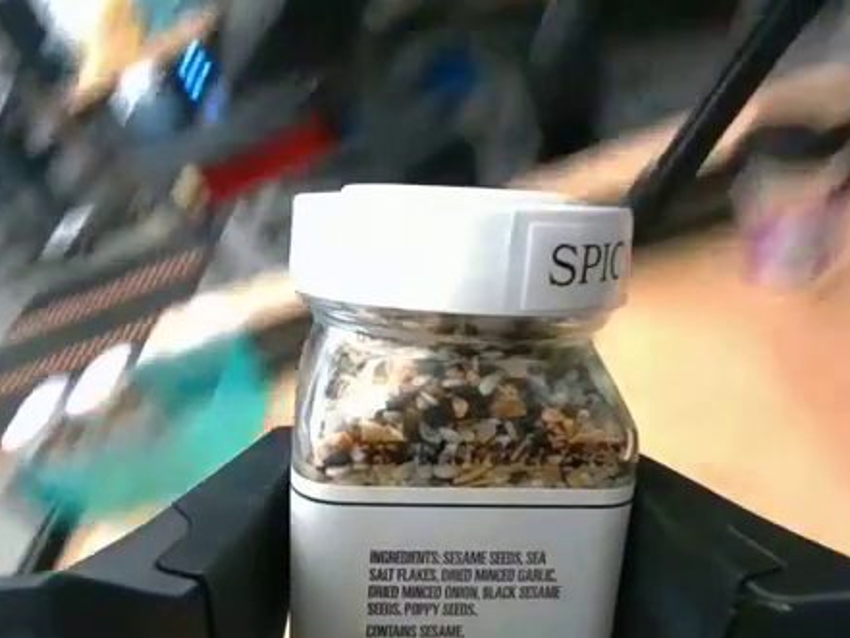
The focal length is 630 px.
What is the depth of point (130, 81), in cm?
197.6
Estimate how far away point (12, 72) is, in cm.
354.6
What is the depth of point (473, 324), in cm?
7.4
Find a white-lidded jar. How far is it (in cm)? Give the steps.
Position in the image: (463, 459)
Edges: (295, 439), (635, 439)
Apparent size = 635 - 295 = 340 px
Physical size ≈ 4.3 cm
Depth = focal length * physical size / apparent size = 630 * 4.3 / 340 = 8.0 cm
